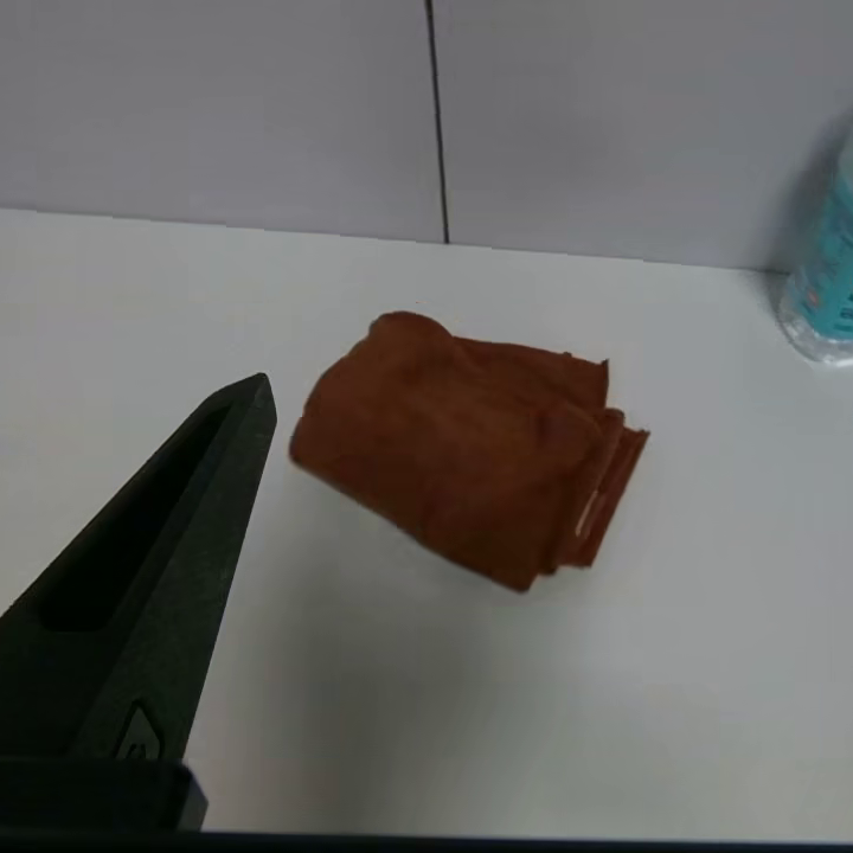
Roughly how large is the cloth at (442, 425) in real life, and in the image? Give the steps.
Actual span: about 16.3 cm
Endpoints: (325, 374), (617, 501)
Apparent span = sqrt((617 - 325)^2 + (501 - 374)^2) = 318 px
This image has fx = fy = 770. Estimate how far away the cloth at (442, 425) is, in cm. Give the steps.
Depth = focal length * actual span / apparent span = 770 * 16.3 / 318 = 39.5 cm
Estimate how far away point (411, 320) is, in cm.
42.1
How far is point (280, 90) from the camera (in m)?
0.44
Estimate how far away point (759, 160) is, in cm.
43.9
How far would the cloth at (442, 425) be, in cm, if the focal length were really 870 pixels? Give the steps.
Depth = focal length * actual span / apparent span = 870 * 16.3 / 318 = 44.6 cm
